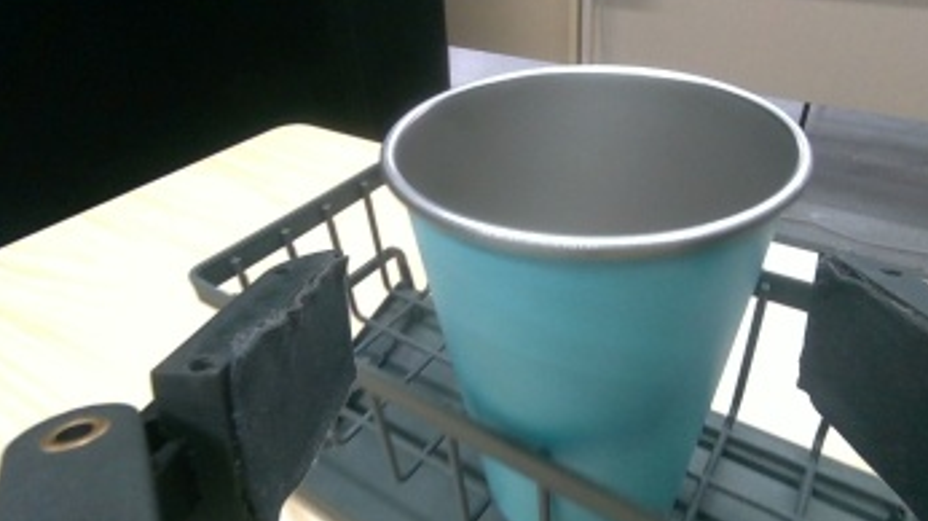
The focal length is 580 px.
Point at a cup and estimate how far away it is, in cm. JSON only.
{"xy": [596, 181], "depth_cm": 17.0}
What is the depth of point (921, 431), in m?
0.072
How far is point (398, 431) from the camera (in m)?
0.224
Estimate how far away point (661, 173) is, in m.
0.160
